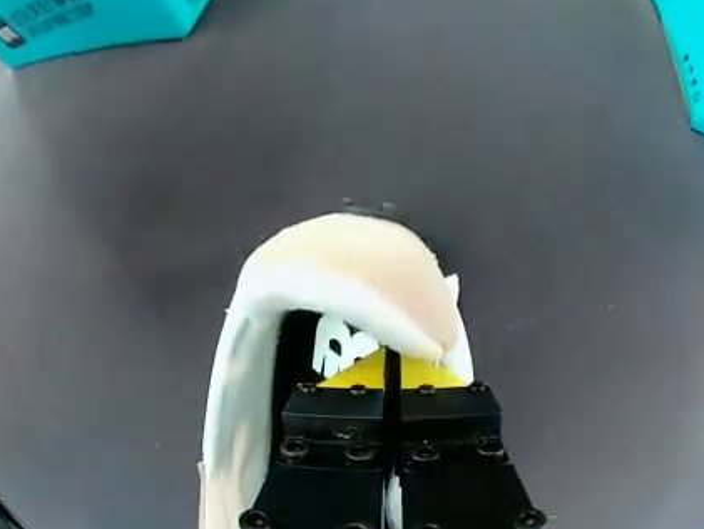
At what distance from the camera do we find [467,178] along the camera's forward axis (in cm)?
18.3

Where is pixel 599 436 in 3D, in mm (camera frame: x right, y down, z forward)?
(150, 116, 164)

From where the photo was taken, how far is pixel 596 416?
0.542 feet

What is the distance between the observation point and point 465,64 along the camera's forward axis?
0.616ft

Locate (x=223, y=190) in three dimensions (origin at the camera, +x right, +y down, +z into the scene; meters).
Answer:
(-0.077, -0.042, 0.196)

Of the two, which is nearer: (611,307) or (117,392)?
(611,307)

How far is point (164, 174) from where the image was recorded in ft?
0.661

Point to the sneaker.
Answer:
[338, 272]

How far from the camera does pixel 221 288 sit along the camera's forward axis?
0.630ft

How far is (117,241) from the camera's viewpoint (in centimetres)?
20.2

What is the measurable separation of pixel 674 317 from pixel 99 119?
453 millimetres

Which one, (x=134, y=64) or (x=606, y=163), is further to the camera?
(x=134, y=64)

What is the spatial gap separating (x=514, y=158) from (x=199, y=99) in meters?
0.206

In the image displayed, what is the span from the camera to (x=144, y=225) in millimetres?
200

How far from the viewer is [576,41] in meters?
0.181

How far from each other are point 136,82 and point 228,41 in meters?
0.084

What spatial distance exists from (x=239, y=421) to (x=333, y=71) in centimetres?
19.5

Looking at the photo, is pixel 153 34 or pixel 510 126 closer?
pixel 510 126
